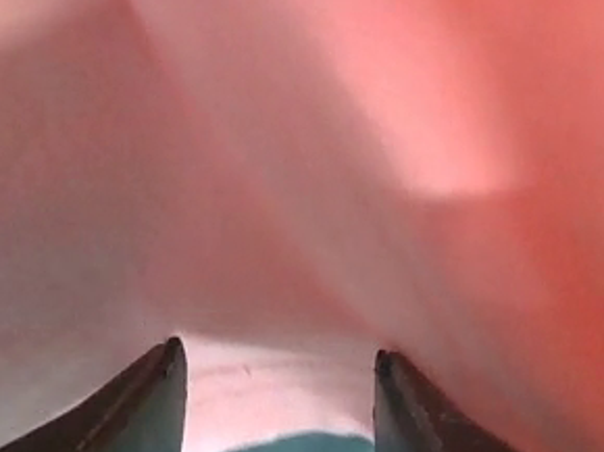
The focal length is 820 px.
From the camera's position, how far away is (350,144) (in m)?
0.143

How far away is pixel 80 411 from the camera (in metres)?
0.106

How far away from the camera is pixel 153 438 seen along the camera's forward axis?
116 millimetres

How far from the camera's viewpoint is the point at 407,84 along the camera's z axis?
0.142 metres

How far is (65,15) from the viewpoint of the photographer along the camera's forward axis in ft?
0.403

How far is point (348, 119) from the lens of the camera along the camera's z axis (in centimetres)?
14.1

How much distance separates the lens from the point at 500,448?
95 millimetres
